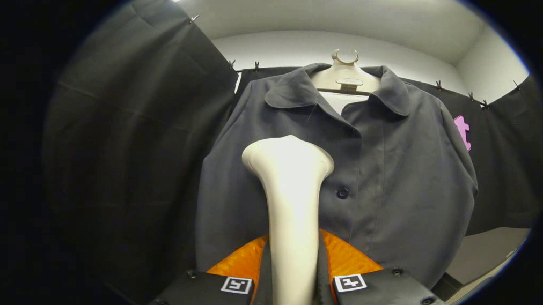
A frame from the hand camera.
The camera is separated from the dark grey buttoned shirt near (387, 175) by 20.0cm.
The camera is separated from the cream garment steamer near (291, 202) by 12.3cm.
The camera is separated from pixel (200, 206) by 23.0cm.
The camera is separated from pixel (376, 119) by 23.0cm.
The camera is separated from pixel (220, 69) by 108.6cm.
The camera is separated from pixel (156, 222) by 61.8cm.
